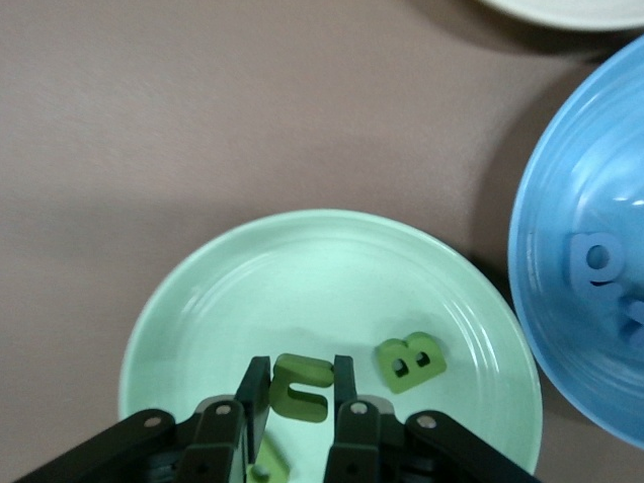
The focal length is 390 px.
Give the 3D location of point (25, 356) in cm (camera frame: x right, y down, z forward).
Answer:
(-16.7, 6.5, 22.0)

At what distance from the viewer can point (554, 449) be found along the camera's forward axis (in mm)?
202

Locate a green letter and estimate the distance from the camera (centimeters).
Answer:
(286, 397), 15.0 centimeters

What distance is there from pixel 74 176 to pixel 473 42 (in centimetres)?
21.3

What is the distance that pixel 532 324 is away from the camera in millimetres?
171

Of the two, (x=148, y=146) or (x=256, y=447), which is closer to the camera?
(x=256, y=447)

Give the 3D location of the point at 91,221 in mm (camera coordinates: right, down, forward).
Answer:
(-123, -11, 209)

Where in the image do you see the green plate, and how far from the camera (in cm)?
(199, 302), 19.7 cm

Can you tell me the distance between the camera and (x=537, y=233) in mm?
177

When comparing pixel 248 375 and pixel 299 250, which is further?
pixel 299 250

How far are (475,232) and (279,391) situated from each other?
0.394ft

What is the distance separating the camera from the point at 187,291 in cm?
18.9

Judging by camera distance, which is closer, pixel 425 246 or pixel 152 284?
pixel 425 246

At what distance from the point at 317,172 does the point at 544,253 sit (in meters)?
0.115

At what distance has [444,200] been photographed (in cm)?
19.4

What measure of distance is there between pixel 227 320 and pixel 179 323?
0.023 metres

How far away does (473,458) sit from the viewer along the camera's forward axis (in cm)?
9.4

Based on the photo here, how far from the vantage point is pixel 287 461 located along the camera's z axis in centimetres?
20.8

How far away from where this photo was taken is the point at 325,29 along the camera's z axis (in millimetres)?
191
